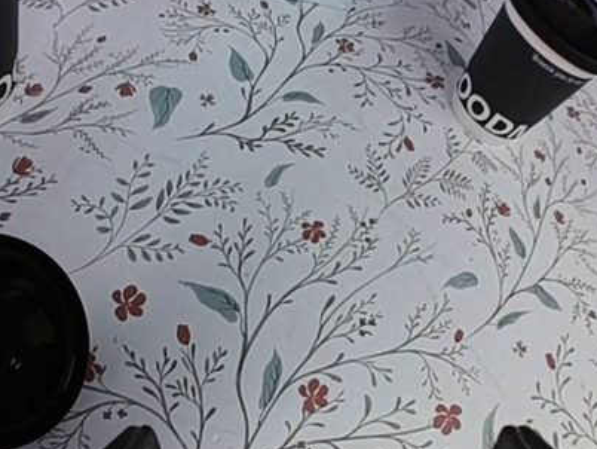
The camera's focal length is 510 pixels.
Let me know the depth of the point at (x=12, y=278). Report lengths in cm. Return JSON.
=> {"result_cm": 19.8}
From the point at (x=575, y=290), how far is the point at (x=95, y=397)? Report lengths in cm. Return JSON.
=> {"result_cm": 30.2}
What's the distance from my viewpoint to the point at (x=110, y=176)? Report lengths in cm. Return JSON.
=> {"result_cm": 25.1}
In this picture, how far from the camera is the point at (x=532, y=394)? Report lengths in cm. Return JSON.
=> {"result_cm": 26.3}
